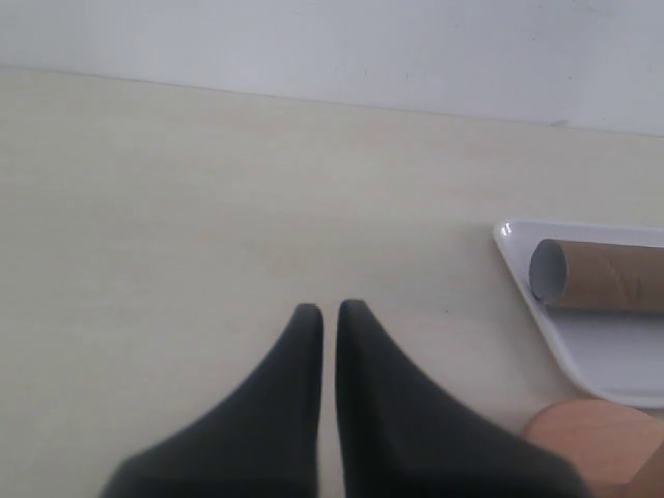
What's the depth to the tray near column 550, row 333? Reply in plain English.
35.5 cm.

What's the depth to the point at column 59, row 246? Reply in plain English.
38.1 cm.

What's the depth to the point at column 412, row 103? Reply in plain English.
66.9 cm.

What's the depth to the point at column 574, row 312? Reply in plain English.
38.6 cm.

What's the depth to the point at column 590, row 261? Reply in plain English.
35.2 cm.

What's the depth to the point at column 427, row 130? Reply in plain English.
63.3 cm.

